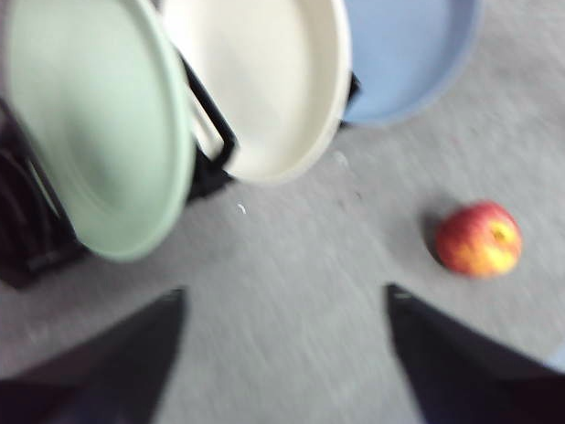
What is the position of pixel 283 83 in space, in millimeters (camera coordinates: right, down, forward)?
(1, -104, 337)

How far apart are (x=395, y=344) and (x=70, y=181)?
28.9 cm

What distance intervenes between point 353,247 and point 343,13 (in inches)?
8.76

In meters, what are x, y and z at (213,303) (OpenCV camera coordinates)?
(-0.060, 0.080, 0.359)

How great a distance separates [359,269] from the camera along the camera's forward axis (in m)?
0.410

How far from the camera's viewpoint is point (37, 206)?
1.096 ft

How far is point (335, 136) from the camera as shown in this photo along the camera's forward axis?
464mm

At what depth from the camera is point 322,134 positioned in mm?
306

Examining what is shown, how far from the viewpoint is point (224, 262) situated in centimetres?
37.5

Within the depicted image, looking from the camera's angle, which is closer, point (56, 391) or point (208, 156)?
point (56, 391)

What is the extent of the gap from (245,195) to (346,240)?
0.367 feet

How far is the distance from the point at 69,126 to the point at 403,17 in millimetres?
313

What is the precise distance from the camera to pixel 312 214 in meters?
0.418

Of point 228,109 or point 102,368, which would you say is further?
point 228,109

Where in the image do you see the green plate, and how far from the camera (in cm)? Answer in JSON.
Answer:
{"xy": [98, 122], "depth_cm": 29.2}

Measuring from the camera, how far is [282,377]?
352mm

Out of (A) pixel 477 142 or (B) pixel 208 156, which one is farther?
(A) pixel 477 142

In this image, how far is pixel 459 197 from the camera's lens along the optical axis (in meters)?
0.482
